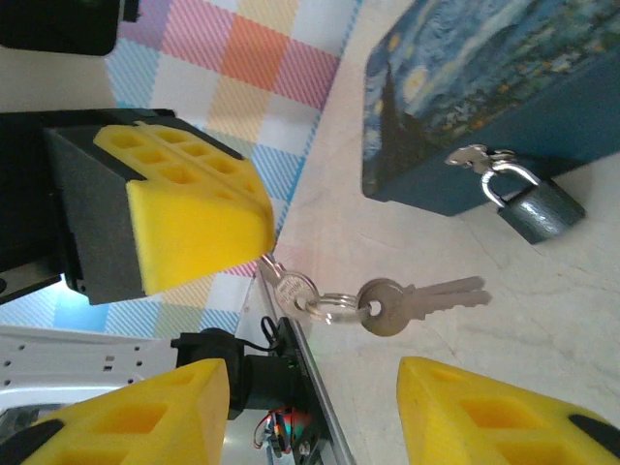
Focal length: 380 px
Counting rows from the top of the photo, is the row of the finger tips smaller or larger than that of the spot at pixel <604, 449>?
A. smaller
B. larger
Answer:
A
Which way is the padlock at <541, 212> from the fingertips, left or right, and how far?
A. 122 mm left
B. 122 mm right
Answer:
B
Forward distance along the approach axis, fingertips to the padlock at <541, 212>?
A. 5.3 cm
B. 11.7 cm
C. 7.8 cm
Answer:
B
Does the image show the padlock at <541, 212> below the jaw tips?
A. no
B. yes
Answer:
A
